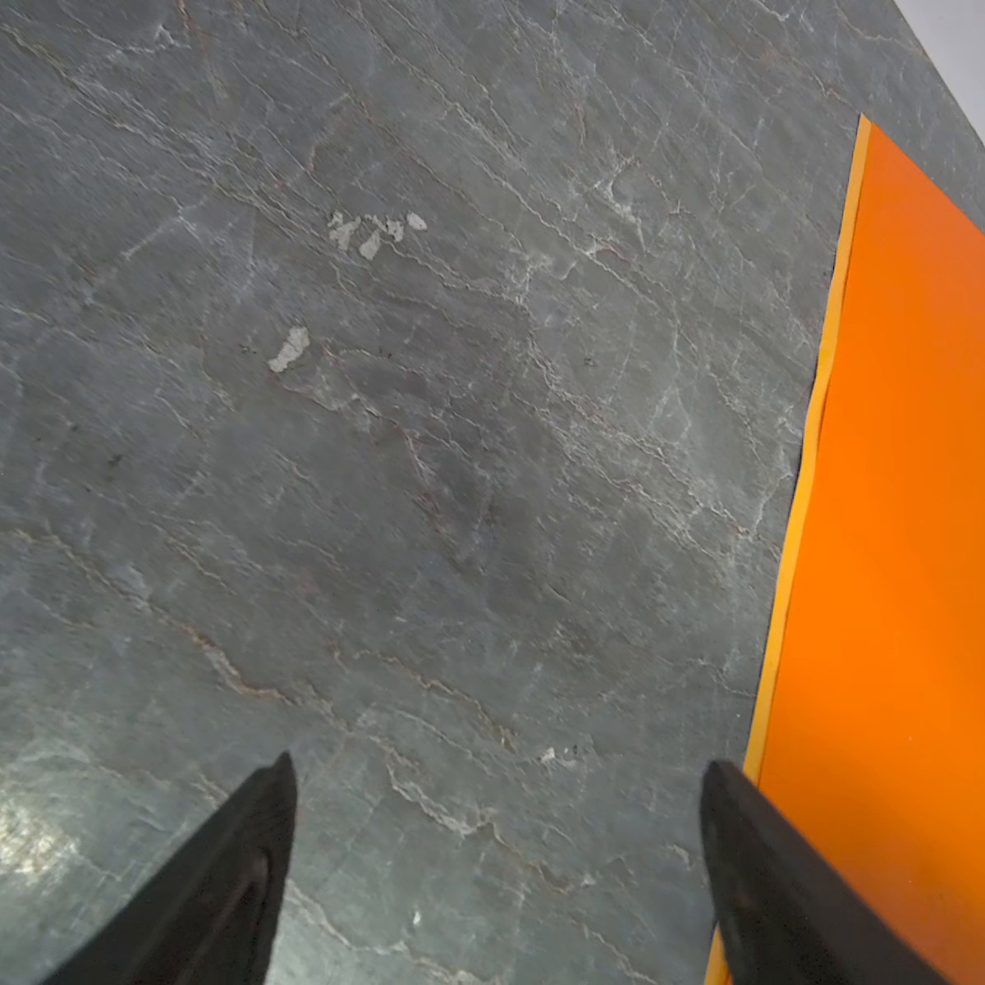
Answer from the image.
Sideways, where's the orange paper sheet at (936, 723) compared to the fingertips? Report lengths in cm.
Right 23.6 centimeters.
How far to go forward till I'm level with the orange paper sheet at (936, 723)? Report lengths in cm.
Approximately 13.8 centimeters.
